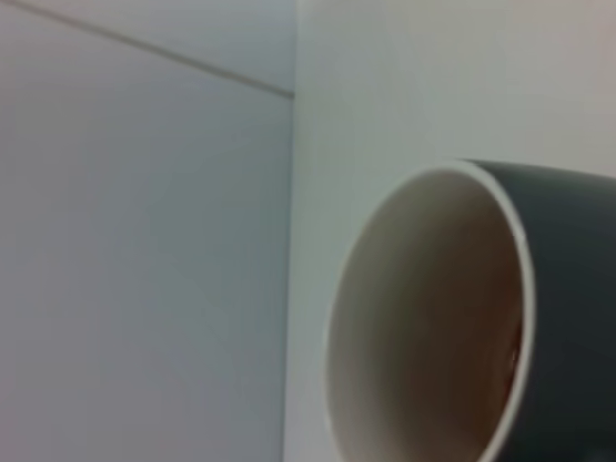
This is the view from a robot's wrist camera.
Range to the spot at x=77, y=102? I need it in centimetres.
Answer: 43.7 centimetres
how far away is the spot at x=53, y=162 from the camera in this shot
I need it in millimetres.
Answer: 413 millimetres
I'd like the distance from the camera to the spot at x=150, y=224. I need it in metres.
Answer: 0.428 metres
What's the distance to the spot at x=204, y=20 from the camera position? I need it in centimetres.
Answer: 52.3 centimetres
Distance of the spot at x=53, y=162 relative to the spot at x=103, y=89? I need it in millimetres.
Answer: 69 millimetres
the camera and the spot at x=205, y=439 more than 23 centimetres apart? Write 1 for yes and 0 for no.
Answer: 1
